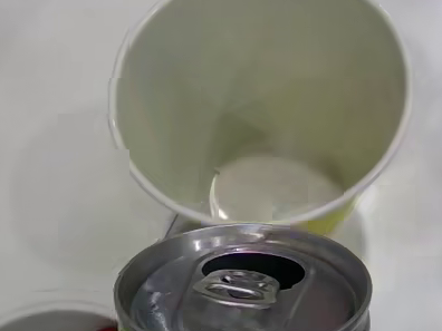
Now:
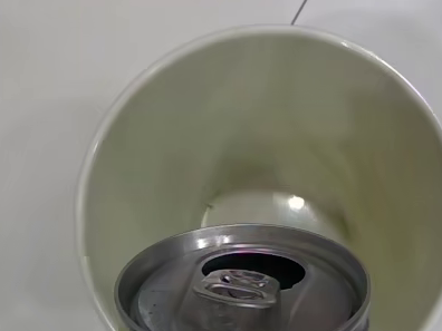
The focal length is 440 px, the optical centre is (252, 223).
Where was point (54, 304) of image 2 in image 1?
[82, 268]
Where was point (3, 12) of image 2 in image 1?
[33, 39]
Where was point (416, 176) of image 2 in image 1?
[372, 66]
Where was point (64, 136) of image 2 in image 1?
[86, 128]
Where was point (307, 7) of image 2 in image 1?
hidden
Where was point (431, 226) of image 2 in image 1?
[387, 97]
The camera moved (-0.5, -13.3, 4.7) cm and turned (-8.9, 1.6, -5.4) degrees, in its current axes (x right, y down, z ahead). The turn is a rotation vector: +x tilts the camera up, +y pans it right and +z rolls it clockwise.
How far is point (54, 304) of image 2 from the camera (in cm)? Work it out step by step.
Same point in image 1: (82, 268)
Lens distortion: small
With the camera's turn undone = (82, 268) rotated by (8.9, -1.6, 5.4) degrees = (68, 183)
Parallax in y = 183 - 304 = -121 px
Pixels from centre = 183 - 223 = -40 px
Depth = (focal length · move down - pixels from centre · move ahead) / parallax = (440 · (-13.3) - (-40) · 4.7) / (-121) = (-5852 - (-188)) / (-121) = -5664 / (-121) = 46.8 cm
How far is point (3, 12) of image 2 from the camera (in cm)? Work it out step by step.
Same point in image 1: (33, 39)
Lens distortion: small
With the camera's turn undone = (33, 39) rotated by (8.9, -1.6, 5.4) degrees = (21, -75)
Parallax in y = -75 - 12 = -87 px
Pixels from centre = -75 - 223 = -298 px
Depth = (focal length · move down - pixels from centre · move ahead) / parallax = (440 · (-13.3) - (-298) · 4.7) / (-87) = (-5852 - (-1400.6)) / (-87) = -4451.4 / (-87) = 51.2 cm
